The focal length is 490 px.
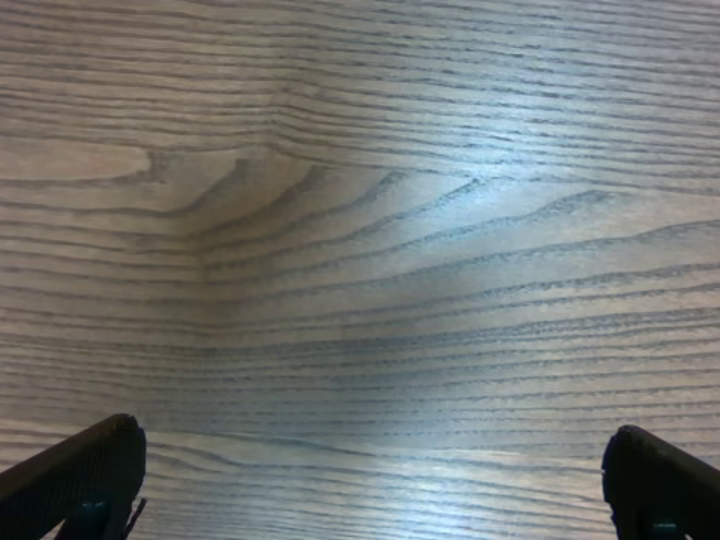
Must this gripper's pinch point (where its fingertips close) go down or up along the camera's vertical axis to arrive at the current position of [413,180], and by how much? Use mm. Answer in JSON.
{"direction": "up", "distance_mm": 70}

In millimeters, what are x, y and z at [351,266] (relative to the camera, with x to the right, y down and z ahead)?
(-3, -2, 204)

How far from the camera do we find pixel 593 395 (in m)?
0.210

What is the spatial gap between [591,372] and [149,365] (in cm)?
19.2

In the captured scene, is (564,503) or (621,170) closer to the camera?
(621,170)

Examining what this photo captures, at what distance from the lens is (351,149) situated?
196 millimetres

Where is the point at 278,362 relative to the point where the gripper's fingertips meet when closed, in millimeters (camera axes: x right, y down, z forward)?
(-38, 6, 117)

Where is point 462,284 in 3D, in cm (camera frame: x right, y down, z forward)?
(4.3, 0.6, 20.3)

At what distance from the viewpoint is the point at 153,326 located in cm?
21.1

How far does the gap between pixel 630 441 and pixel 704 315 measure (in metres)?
0.154

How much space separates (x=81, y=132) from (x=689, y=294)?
0.260 metres

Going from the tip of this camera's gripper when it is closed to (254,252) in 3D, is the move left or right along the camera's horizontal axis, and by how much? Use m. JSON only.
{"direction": "left", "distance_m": 0.046}

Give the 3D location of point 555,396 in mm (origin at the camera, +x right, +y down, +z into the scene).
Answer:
(86, 56, 210)

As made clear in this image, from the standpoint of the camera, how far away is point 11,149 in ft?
0.657

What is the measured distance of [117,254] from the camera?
20.6 centimetres

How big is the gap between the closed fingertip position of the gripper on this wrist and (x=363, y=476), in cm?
13.8

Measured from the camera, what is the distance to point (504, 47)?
0.187 metres

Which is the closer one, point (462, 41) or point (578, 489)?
point (462, 41)

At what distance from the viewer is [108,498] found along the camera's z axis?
8.6 centimetres

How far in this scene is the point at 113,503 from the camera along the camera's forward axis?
8.7 centimetres

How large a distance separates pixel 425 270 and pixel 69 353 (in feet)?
0.516

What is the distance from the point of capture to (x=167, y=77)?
194mm

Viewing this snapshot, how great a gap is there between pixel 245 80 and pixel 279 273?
7.8cm

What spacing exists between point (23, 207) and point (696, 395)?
299 millimetres

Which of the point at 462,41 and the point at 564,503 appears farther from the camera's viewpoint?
the point at 564,503
